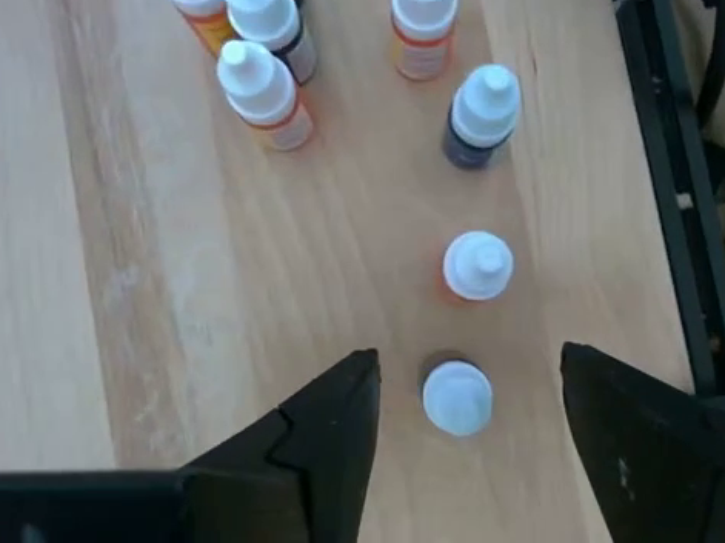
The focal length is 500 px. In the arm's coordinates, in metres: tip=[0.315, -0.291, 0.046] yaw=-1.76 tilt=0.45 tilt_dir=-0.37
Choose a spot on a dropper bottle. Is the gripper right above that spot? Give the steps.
Dropper bottle: pixel (254, 76)
Where the gripper would land: (439, 346)
Offset right in the picture ≈ -0.049 m
Offset up in the picture ≈ 0.067 m
Picture right, in the arm's axes = (cos(yaw), sin(yaw)) = (cos(-1.76), sin(-1.76)) = (-0.188, -0.982)
Picture up, in the arm's axes = (-sin(yaw), cos(yaw)) = (0.982, -0.188)
Move = offset right · picture right + offset up · picture up = -0.049 · (-0.188, -0.982) + 0.067 · (0.982, -0.188) = (0.075, 0.036) m
Target = tip + move = (0.315, -0.291) + (0.075, 0.036) = (0.390, -0.255) m
Distance to move = √(0.075² + 0.036²) = 0.083 m
Lined up (within 0.02 m)? 0.083 ≥ 0.02, so no
